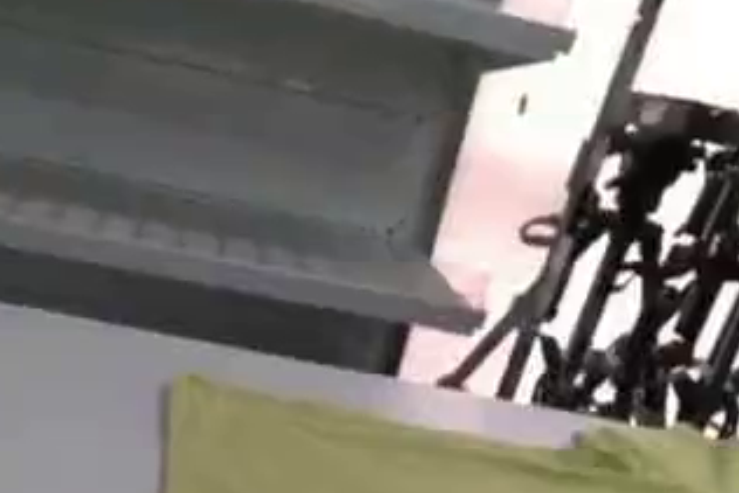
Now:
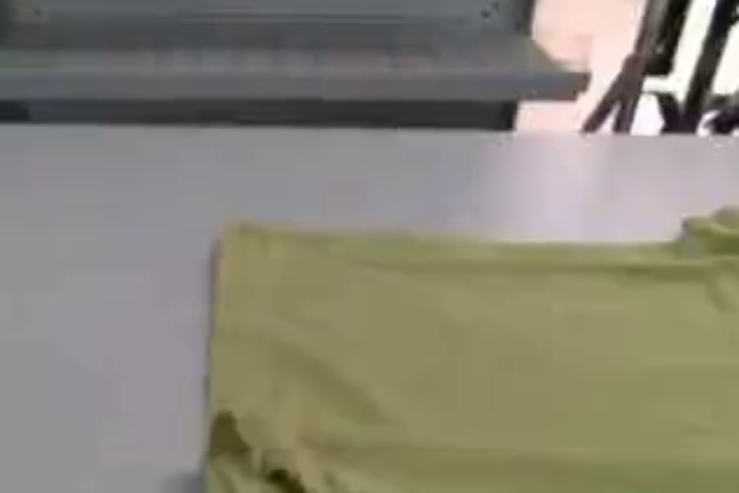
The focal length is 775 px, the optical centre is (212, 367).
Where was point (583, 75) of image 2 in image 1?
[479, 313]
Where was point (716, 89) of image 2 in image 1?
[595, 345]
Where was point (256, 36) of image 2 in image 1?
[165, 207]
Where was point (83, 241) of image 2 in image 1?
out of view
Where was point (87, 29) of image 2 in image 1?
out of view
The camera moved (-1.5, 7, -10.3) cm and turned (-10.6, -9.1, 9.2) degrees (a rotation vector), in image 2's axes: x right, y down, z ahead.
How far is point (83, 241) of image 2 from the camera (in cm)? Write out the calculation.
Same point in image 1: out of view, so can't triangulate
Estimated depth: about 45.3 cm
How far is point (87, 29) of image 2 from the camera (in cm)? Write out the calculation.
Same point in image 1: out of view, so can't triangulate
Estimated depth: about 130.3 cm
